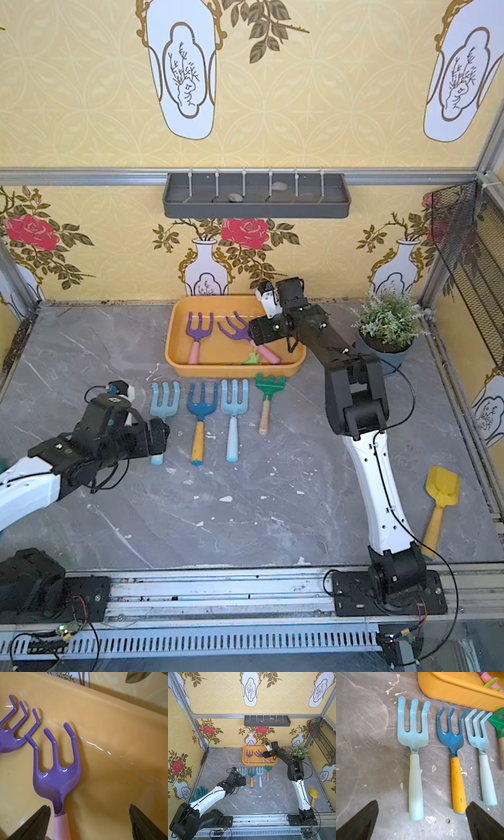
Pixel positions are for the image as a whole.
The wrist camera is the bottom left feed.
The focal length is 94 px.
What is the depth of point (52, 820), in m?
0.129
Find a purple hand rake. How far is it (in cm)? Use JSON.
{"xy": [57, 780], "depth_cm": 14.0}
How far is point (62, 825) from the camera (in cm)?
11.7
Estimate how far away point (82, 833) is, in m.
0.122
